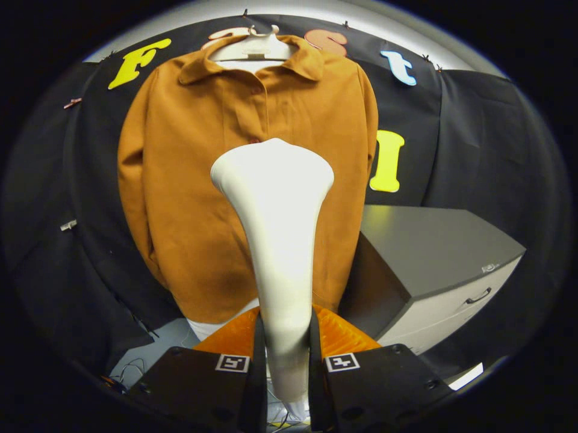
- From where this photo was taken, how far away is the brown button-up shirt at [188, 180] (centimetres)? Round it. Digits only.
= 26
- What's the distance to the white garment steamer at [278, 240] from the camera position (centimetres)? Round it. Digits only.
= 11
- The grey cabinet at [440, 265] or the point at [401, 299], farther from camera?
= grey cabinet at [440, 265]
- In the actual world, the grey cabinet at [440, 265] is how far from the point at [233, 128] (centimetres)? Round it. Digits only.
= 37
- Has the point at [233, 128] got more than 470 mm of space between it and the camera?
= Nope.
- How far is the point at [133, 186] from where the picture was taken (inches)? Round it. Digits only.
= 9
